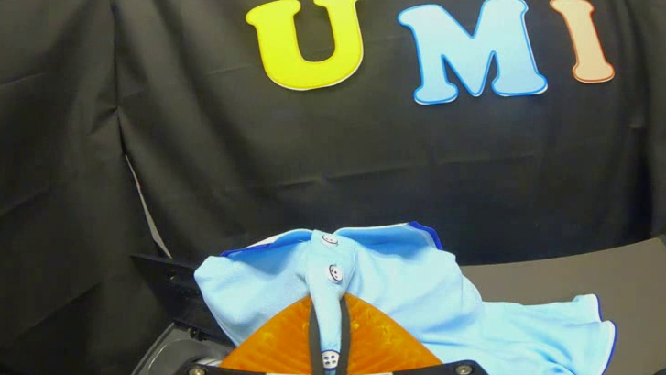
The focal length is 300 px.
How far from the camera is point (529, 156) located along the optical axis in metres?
0.672

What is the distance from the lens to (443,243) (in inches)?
33.49

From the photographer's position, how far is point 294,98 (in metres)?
0.781

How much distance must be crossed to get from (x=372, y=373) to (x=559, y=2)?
947mm

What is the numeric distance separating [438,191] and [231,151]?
23.72 inches

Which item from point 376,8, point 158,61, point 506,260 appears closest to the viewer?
point 376,8

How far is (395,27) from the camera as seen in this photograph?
0.660m

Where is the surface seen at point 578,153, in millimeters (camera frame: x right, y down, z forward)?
(674, -93, 614)

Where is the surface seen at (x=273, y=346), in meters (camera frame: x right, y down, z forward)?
(-0.022, 0.067, 0.094)

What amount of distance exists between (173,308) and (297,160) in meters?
0.548

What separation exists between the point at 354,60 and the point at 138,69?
0.659m

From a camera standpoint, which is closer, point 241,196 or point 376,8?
point 376,8

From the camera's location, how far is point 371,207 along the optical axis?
857 millimetres

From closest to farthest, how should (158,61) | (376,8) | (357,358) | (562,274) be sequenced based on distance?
(357,358) < (562,274) < (376,8) < (158,61)

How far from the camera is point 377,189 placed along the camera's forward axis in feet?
2.733

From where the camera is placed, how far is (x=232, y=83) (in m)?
0.768

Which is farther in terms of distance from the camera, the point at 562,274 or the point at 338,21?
the point at 338,21

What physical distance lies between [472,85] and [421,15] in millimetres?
248

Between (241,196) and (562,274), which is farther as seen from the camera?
(241,196)

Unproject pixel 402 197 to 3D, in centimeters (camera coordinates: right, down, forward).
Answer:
(19.5, 3.4, 82.8)

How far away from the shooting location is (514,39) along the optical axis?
56.3 centimetres

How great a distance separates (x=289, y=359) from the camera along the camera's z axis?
0.086 m

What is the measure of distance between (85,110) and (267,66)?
58.4cm
